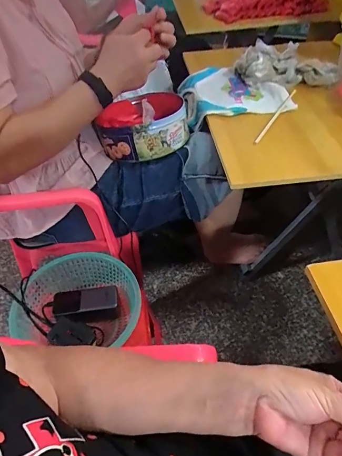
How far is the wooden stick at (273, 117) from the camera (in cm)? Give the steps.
Endpoints: (295, 89), (255, 143)
Physical size ≈ 14.3 cm
Apparent size = √((295 − 255)² + (143 − 89)²) = 67 px
Focal length ≈ 330 px
Depth = focal length × physical size / apparent size = 330 × 14.3 / 67 = 70.4 cm
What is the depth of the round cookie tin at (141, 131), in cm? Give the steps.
Endpoints: (94, 128), (188, 128)
Physical size ≈ 20.3 cm
Apparent size = 188 − 94 = 94 px
Depth = focal length × physical size / apparent size = 330 × 20.3 / 94 = 71.3 cm
